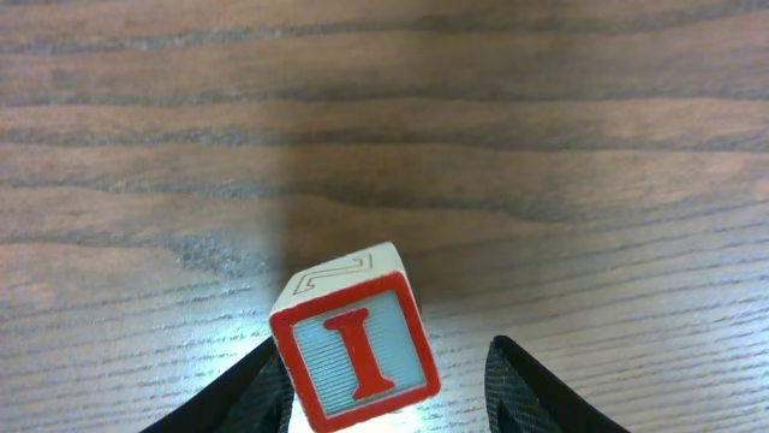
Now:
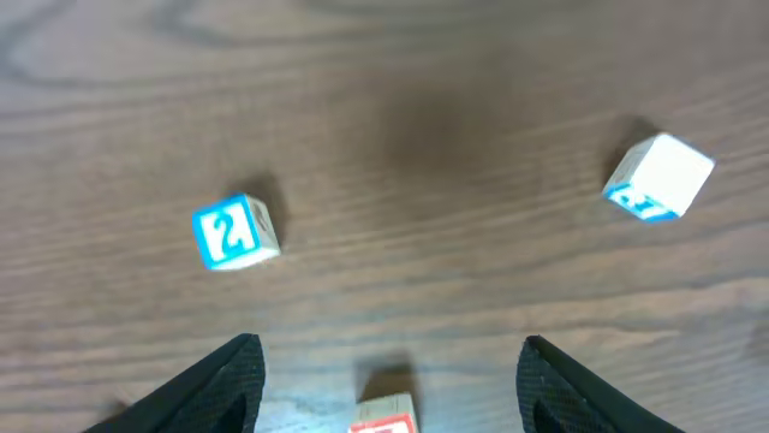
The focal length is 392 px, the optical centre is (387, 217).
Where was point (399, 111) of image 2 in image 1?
out of view
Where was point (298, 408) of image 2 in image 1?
[188, 261]
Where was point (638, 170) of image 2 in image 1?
out of view
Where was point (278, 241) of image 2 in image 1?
out of view
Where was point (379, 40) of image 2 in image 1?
out of view
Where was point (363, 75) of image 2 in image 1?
out of view
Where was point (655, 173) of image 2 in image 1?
out of view
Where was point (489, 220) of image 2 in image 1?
out of view
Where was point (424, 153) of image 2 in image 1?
out of view
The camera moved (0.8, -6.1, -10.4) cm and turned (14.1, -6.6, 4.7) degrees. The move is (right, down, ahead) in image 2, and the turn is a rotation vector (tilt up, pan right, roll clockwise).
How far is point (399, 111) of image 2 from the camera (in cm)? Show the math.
In image 1: out of view, so can't triangulate
Estimated depth ≈ 22.8 cm
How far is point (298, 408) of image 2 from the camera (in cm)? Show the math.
In image 1: (188, 261)
Lens distortion: small
With the camera's turn undone = (188, 261) rotated by (-14.1, 6.6, -4.7) degrees = (240, 374)
Parallax in x = 240 - 298 = -58 px
Pixels from centre = 240 - 387 = -147 px
Depth = (focal length · move right - pixels from centre · move ahead) / parallax = (392 · 0.8 - (-147) · (-10.4)) / (-58) = (313.6 - 1528.8) / (-58) = -1215.2 / (-58) = 21.0 cm
